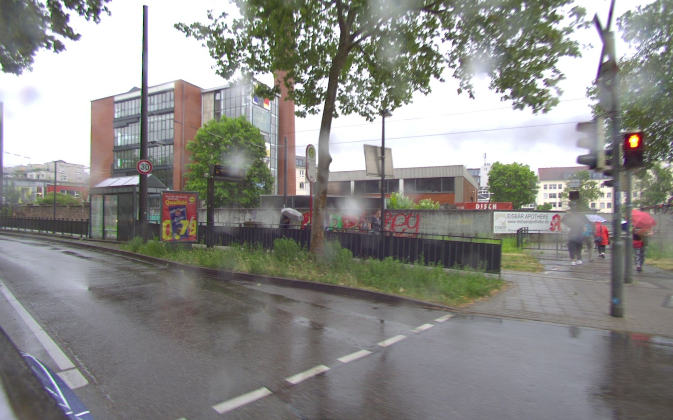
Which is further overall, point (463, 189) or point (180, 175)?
point (180, 175)

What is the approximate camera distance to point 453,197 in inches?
978

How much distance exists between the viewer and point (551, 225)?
21455mm

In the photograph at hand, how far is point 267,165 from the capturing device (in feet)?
148

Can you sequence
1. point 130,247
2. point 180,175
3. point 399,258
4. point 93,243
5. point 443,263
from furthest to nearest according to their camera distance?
point 180,175 > point 93,243 > point 130,247 > point 443,263 > point 399,258

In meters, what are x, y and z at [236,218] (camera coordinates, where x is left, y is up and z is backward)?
(6.93, -0.69, -25.47)

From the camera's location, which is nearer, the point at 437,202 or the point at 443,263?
the point at 443,263

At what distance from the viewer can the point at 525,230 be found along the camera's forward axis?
19.1 metres

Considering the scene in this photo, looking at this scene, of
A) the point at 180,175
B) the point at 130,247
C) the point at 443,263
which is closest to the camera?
the point at 443,263

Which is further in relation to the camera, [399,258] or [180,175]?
[180,175]

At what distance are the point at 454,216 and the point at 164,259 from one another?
50.6 feet

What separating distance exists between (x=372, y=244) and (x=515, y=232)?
46.5 ft

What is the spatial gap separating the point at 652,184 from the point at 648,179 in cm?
100

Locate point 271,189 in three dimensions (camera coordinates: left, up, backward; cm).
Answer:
(699, 220, -4077)

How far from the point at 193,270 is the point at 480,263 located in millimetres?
7672

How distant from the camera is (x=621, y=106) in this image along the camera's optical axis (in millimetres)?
5462

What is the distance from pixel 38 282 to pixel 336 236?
737 centimetres

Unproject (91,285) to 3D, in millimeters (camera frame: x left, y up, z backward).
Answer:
(5377, -1660, -7833)

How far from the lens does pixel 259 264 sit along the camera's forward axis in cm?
853

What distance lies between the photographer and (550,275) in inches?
366

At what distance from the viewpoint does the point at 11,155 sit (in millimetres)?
28899

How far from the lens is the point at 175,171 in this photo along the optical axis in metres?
43.8

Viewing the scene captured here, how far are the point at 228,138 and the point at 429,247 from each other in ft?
106
